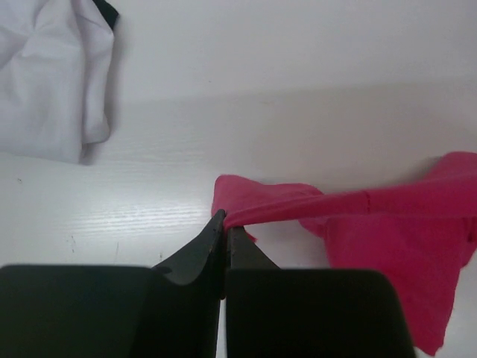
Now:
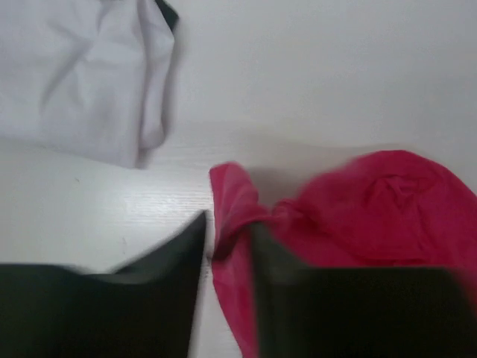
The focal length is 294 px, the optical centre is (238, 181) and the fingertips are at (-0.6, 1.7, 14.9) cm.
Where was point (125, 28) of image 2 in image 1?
[60, 22]
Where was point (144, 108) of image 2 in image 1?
[85, 103]
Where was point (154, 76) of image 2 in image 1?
[95, 71]
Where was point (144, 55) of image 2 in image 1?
[83, 50]
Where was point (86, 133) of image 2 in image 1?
[23, 129]
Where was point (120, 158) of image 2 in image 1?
[62, 154]
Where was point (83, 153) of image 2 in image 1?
[22, 150]
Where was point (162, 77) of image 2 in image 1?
[103, 73]
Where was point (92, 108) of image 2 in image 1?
[29, 105]
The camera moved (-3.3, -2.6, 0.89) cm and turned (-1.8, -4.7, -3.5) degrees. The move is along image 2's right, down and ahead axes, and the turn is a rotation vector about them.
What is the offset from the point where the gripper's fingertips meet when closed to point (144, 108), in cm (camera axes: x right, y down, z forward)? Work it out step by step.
Match in image 1: (85, 103)
Lens distortion: small
With the camera's turn undone = (85, 103) rotated by (1.8, 4.7, 3.5) degrees = (118, 88)
Parallax in x = 118 − 144 = -26 px
Pixels from centre = 118 − 238 = -120 px
Depth = (focal length × move right − pixels from centre × move ahead) ÷ parallax = (294 × (-3.3) − (-120) × 0.89) ÷ (-26) = (-970.2 − (-106.8)) ÷ (-26) = -863.4 ÷ (-26) = 33.2 cm
Right of the camera = (x − centre x) × depth ÷ focal length = (144 − 238) × 33.2 ÷ 294 = -10.6 cm
Down from the camera = (y − centre y) × depth ÷ focal length = (108 − 181) × 33.2 ÷ 294 = -8.2 cm
From the fingertips = (right, down, depth) − fingertips = (-10.6, -8.2, 33.2) − (-0.6, 1.7, 14.9) = (-10.0, -9.9, 18.3) cm
If I closed now, would that point be between the fingertips? no
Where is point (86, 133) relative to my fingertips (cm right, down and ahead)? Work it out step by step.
Match in image 1: (23, 129)
Lens distortion: small
With the camera's turn undone = (23, 129) rotated by (1.8, 4.7, 3.5) degrees = (60, 111)
Parallax in x = 60 − 86 = -26 px
Pixels from centre = 60 − 238 = -178 px
Depth = (focal length × move right − pixels from centre × move ahead) ÷ parallax = (294 × (-3.3) − (-178) × 0.89) ÷ (-26) = (-970.2 − (-158.42)) ÷ (-26) = -811.78 ÷ (-26) = 31.2 cm
Right of the camera ≈ -16.4 cm
Down from the camera ≈ -5.2 cm
From the fingertips = (right, down, depth) − fingertips = (-16.4, -5.2, 31.2) − (-0.6, 1.7, 14.9) = (-15.8, -6.9, 16.3) cm
If I closed now, would that point be between the fingertips? no
